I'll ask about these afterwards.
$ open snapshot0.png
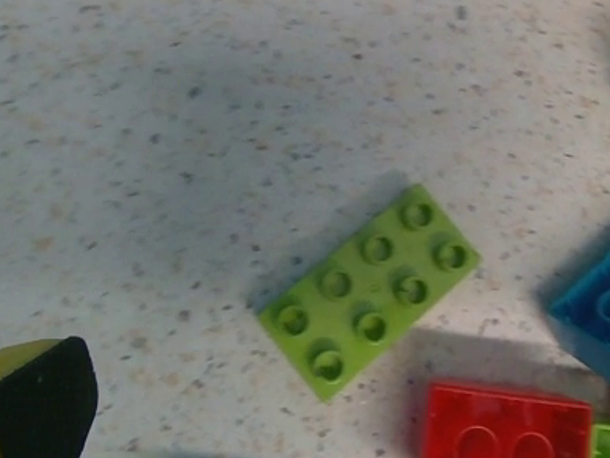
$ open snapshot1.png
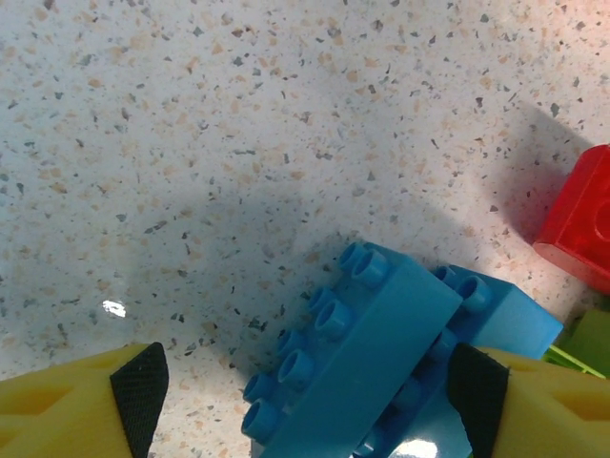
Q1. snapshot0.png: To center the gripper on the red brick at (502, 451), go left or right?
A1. Right.

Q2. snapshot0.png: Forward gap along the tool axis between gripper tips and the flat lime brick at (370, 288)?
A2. 74 millimetres.

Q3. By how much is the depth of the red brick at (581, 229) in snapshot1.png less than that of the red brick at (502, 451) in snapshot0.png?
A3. 62 millimetres.

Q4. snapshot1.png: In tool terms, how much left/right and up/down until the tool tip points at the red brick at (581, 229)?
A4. Right 78 millimetres / up 25 millimetres.

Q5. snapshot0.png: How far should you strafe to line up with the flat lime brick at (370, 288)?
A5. Left 5 millimetres.

